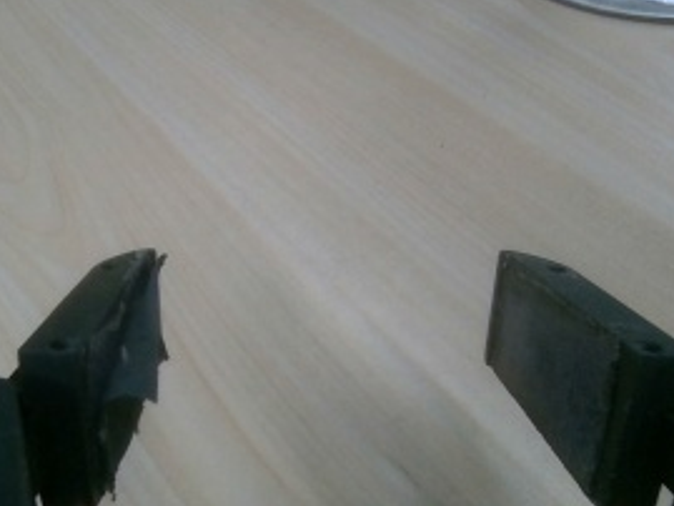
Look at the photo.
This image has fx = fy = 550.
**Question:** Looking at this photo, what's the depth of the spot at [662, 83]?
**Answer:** 17.9 centimetres

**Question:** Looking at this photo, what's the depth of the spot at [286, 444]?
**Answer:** 12.7 centimetres

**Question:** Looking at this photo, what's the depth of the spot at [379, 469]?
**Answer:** 12.4 centimetres

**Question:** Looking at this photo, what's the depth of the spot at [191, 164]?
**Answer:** 17.2 centimetres

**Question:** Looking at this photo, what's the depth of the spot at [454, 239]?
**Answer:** 15.4 centimetres

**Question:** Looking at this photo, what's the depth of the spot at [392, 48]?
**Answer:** 19.5 centimetres

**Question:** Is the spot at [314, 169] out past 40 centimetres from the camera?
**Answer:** no

